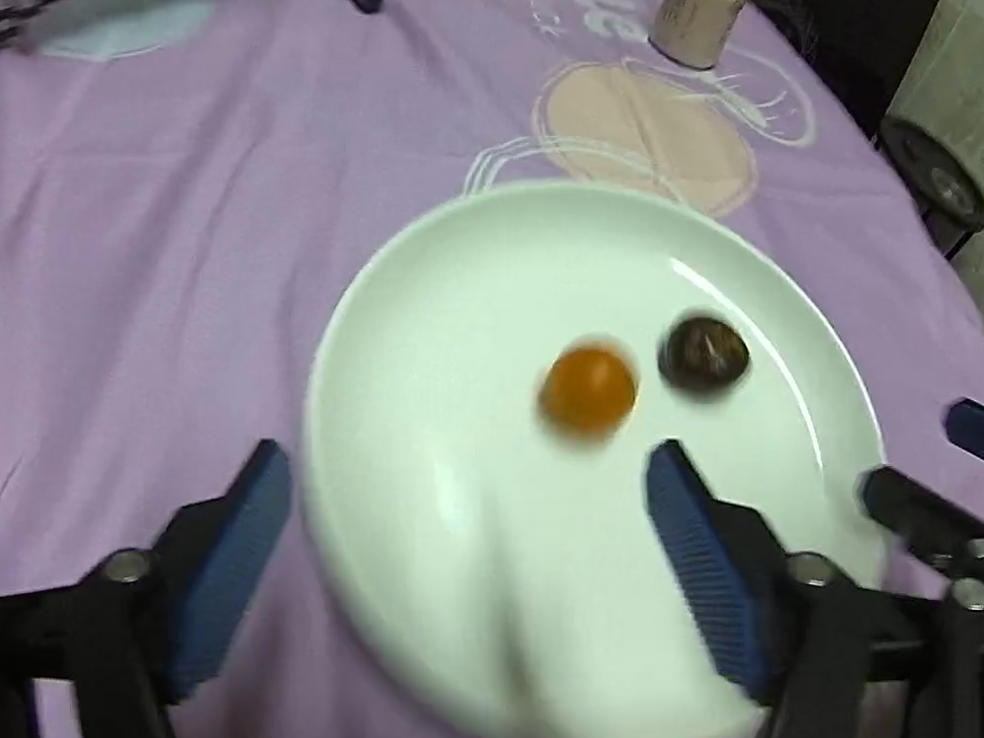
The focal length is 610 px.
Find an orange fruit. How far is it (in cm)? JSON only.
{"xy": [587, 395], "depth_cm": 23.0}
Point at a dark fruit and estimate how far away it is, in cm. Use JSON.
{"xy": [703, 354], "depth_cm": 25.1}
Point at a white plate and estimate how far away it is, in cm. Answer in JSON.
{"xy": [467, 304], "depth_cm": 26.7}
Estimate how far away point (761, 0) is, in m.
1.067
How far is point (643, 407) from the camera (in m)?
0.257
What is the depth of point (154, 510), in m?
0.194
